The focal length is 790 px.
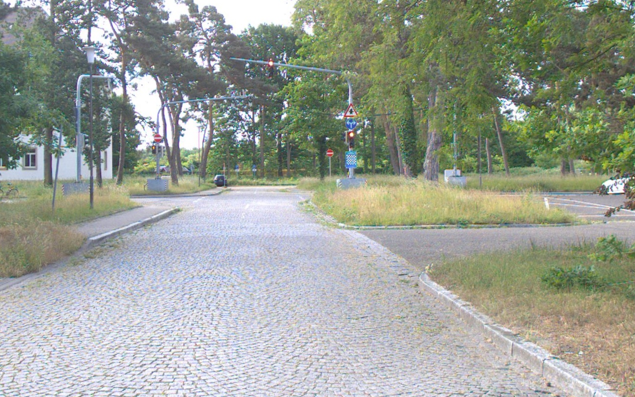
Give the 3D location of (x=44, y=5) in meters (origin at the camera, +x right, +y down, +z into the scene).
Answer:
(-21.13, -14.25, 60.21)

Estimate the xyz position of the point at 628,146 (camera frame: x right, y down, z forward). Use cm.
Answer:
(267, -43, 694)

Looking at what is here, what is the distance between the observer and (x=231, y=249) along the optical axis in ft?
51.6

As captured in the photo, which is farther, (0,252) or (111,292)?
(0,252)

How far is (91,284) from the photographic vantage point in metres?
11.5

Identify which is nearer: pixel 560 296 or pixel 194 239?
pixel 560 296

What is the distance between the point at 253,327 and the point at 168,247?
29.7ft

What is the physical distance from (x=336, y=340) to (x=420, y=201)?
17298mm

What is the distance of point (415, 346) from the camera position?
734cm

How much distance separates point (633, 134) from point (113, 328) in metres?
5.19

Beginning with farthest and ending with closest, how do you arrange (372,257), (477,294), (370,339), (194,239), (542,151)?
1. (194,239)
2. (372,257)
3. (477,294)
4. (542,151)
5. (370,339)

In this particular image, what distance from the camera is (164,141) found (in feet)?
204

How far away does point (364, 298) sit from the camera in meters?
9.96

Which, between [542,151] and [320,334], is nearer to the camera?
[320,334]

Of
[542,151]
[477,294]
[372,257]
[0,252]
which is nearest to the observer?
[542,151]

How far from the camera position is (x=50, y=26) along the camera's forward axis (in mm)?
53053

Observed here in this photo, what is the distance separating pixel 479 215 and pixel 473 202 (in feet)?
3.94

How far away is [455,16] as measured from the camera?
11.6 metres

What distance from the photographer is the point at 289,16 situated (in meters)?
13.5

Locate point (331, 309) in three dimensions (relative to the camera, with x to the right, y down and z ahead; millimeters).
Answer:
(152, 1199, 9048)

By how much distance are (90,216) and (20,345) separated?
59.3ft

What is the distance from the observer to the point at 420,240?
707 inches

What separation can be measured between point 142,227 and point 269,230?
16.8 ft
